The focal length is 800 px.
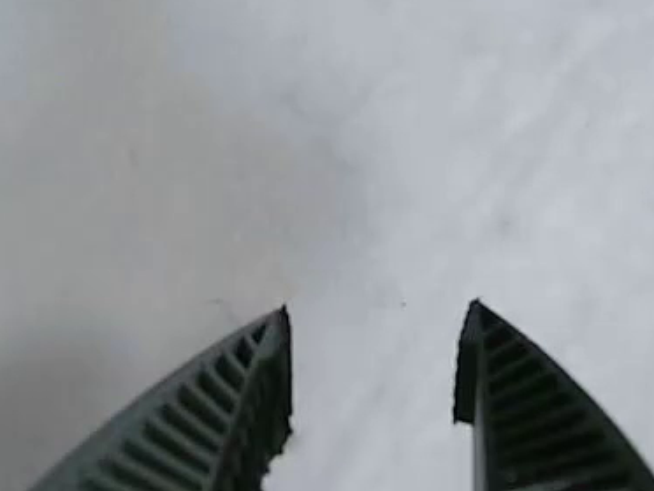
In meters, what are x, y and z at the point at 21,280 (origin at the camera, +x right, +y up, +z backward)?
(-0.061, -0.007, -0.161)

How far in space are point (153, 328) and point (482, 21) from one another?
3.55 inches

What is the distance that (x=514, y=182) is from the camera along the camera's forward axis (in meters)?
0.159

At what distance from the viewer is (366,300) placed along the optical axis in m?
0.160

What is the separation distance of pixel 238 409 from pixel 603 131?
0.097 metres

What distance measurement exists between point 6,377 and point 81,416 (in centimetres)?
1.7

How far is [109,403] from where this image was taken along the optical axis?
0.161 metres

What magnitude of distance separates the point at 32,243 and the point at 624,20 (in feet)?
0.417

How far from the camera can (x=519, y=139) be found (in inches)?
6.26

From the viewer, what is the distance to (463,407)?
11.6 cm

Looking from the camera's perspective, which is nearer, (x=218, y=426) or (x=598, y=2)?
(x=218, y=426)

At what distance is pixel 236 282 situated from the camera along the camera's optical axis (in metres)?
0.160

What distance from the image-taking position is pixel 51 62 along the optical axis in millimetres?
160

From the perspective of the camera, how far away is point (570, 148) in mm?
159

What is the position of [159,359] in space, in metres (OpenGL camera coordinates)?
(-0.033, -0.023, -0.161)

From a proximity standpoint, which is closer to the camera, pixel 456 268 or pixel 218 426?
pixel 218 426

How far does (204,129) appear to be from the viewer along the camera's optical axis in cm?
16.0

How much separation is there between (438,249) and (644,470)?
74 millimetres

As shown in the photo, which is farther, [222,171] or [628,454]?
[222,171]

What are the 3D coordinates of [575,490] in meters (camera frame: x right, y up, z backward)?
(0.027, -0.026, -0.089)

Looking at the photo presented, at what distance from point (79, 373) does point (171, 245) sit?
3.1cm
